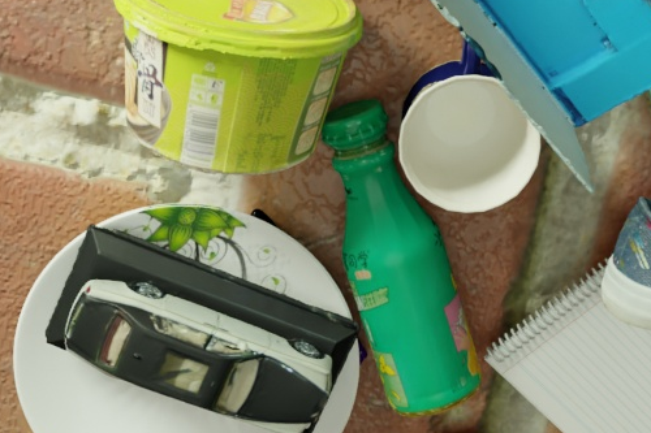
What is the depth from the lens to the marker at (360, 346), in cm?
82.1
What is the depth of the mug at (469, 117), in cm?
76.3
